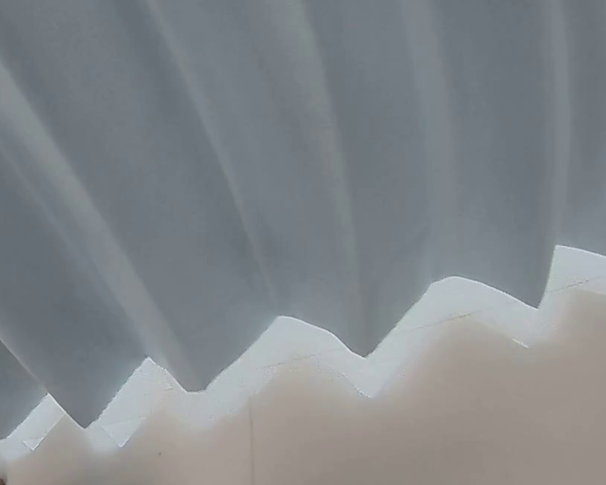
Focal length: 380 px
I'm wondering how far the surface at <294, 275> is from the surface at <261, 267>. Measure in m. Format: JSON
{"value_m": 0.05}
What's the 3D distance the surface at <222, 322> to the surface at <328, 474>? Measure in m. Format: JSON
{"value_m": 0.21}
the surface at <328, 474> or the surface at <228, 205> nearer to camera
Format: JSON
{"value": "surface at <328, 474>"}
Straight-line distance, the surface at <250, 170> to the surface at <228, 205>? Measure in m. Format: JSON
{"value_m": 0.05}
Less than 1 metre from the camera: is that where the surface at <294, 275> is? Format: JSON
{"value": true}
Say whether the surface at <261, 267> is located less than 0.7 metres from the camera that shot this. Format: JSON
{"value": true}
